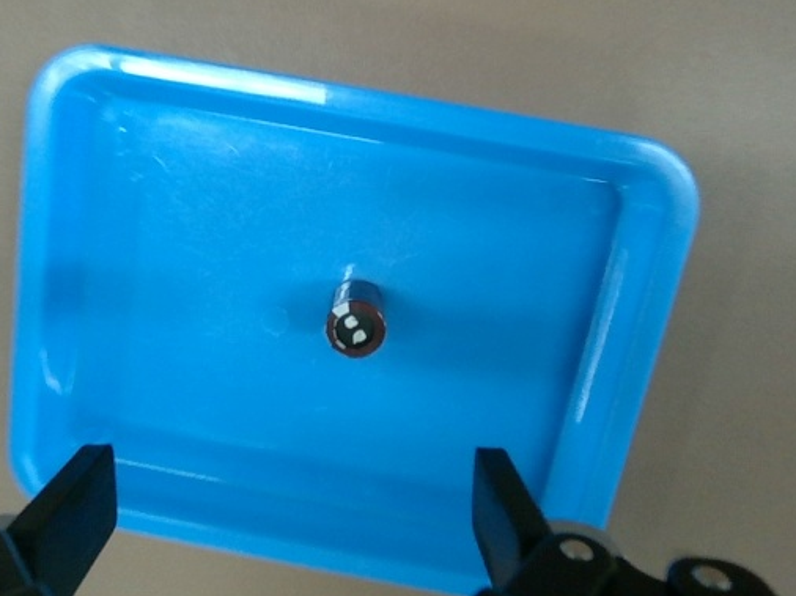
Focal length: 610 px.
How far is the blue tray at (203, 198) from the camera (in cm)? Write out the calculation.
Physical span ≈ 33.3 cm
Edge pixels: (19, 271), (647, 383)
Span in pixels = sqrt((647 - 19)^2 + (383 - 271)^2) = 638 px
Depth = focal length * physical span / span in pixels = 610 * 33.3 / 638 = 31.8 cm
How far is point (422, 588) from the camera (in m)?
0.343
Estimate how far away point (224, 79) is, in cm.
29.4
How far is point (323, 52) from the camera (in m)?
0.316
